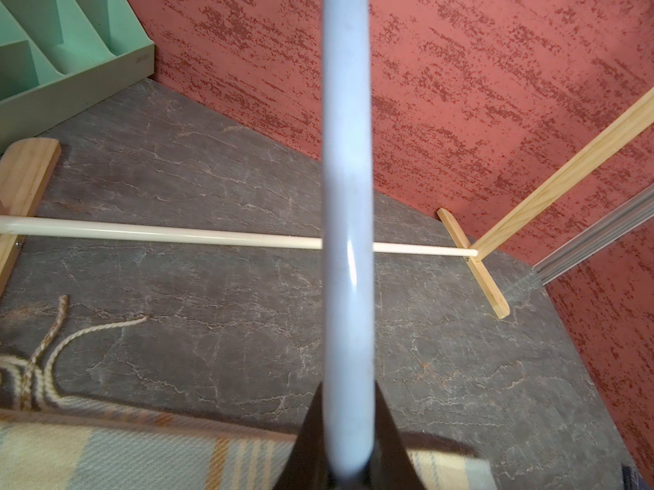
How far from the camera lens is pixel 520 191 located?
510 millimetres

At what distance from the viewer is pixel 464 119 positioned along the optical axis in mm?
439

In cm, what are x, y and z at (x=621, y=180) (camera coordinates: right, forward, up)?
(54.7, 47.3, 11.2)

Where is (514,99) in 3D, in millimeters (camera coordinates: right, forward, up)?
(294, 408, 213)

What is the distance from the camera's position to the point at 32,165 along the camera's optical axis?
26.5 cm

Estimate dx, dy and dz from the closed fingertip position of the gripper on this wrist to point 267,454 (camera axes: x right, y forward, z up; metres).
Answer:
(-0.048, 0.103, -0.088)

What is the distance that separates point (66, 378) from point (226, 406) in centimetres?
10.6

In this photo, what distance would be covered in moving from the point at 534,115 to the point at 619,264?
340 mm

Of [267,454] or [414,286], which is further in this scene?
[414,286]

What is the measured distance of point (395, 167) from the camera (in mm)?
510

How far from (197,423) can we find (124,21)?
19.63 inches

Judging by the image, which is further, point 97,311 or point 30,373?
point 97,311

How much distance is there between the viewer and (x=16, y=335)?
0.203 metres

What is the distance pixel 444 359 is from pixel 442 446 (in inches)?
3.64

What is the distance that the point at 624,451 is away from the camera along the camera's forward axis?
0.370 meters

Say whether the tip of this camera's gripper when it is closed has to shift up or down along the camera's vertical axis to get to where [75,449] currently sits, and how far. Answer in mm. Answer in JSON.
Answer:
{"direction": "down", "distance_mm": 58}

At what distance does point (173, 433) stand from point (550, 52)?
1.899 ft

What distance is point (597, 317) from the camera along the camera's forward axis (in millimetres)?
508

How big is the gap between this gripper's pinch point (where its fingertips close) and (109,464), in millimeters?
163

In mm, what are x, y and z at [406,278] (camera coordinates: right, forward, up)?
(118, 400, -45)

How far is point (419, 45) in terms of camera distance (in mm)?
380

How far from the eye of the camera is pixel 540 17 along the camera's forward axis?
341mm

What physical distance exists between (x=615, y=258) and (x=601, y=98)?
0.302m

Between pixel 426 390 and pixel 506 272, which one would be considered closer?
pixel 426 390

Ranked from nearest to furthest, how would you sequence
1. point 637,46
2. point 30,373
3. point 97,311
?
point 30,373
point 97,311
point 637,46

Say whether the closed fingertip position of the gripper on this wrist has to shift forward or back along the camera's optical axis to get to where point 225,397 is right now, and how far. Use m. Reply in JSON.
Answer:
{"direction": "forward", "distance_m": 0.132}

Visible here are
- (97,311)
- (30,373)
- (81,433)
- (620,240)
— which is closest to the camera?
(81,433)
